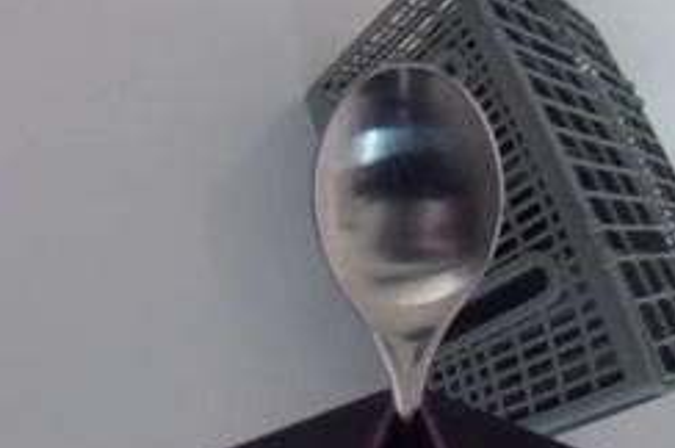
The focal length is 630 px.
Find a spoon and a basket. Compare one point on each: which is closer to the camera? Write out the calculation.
Spoon: pixel (405, 194), depth ≈ 9.4 cm
Basket: pixel (596, 324), depth ≈ 22.7 cm
Comparison: 9.4 < 22.7
Closer to the camera: spoon
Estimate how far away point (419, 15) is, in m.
0.288
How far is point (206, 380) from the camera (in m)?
0.222
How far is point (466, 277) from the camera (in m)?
0.095
